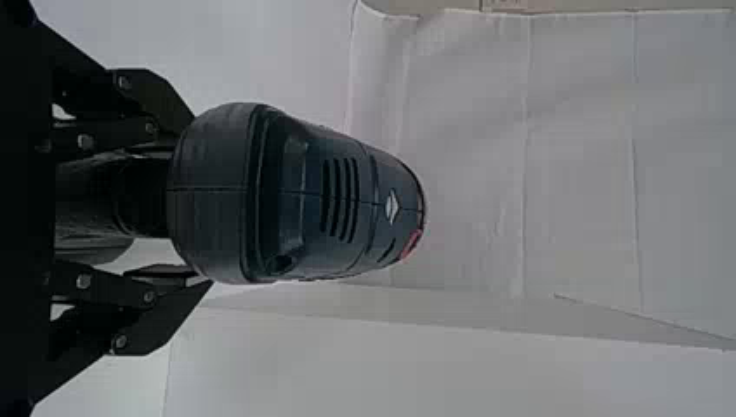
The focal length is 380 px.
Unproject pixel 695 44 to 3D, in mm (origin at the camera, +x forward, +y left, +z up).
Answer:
(813, -717, 364)

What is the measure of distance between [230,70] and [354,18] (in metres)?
0.634

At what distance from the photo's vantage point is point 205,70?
30.8 cm

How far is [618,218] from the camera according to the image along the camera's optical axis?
77.9 cm

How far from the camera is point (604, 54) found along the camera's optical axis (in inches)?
32.75

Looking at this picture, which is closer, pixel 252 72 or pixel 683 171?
pixel 252 72

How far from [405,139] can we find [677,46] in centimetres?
63.0

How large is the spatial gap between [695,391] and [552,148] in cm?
67.2

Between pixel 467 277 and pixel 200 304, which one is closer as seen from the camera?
pixel 200 304

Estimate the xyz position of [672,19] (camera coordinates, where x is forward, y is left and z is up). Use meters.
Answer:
(0.826, -0.679, 0.425)

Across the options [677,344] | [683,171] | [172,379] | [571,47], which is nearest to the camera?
[677,344]

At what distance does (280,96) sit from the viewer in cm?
46.9

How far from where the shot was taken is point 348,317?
0.271 metres

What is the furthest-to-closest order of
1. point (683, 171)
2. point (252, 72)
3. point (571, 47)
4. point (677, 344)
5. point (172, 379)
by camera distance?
point (571, 47)
point (683, 171)
point (252, 72)
point (172, 379)
point (677, 344)

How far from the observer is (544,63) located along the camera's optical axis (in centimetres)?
84.5

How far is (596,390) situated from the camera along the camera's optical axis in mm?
232

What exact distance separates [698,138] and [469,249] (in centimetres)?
53.5

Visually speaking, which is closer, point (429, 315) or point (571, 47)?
point (429, 315)

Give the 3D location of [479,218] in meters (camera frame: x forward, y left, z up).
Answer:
(0.811, -0.244, -0.015)

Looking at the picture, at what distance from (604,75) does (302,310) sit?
873 mm

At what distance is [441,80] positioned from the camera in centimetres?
86.6

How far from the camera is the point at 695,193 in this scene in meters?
0.769

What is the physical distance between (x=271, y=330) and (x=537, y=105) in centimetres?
79.1
